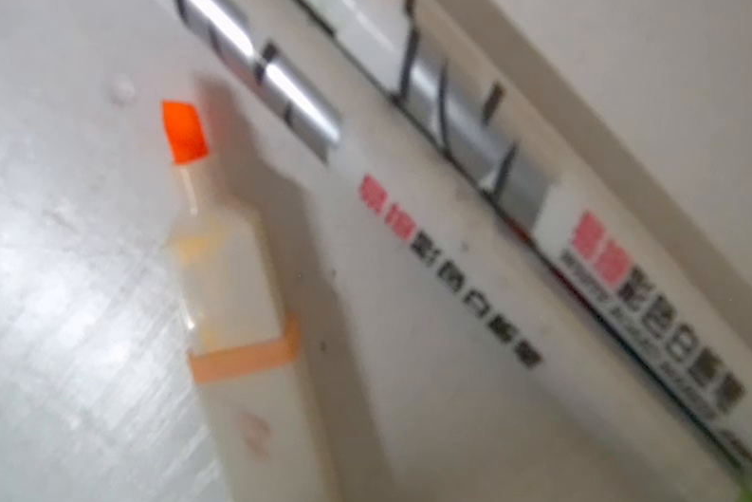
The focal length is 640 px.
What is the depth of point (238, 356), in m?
0.078
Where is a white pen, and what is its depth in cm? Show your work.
Position in the image: (401, 36)
Opposite edges: (490, 201), (559, 137)
Span in the image = √((559 − 490)² + (201 − 137)²) = 94 px
Actual span ≈ 1.0 cm
Depth = focal length × actual span / span in the image = 640 × 1.0 / 94 = 6.8 cm
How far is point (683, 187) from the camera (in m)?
0.079
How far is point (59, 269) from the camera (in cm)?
8.2
